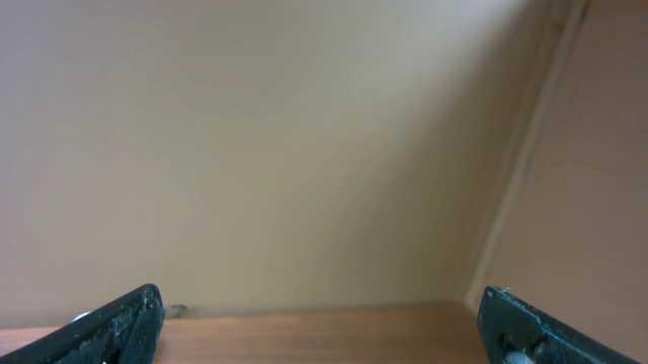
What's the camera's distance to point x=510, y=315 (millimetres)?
It's roughly 79 mm from the lens.
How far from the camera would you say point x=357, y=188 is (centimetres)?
64.8 cm.
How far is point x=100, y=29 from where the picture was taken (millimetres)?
461 mm, roughly.
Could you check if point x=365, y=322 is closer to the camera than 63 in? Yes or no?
Yes
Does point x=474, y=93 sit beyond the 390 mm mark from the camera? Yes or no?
Yes
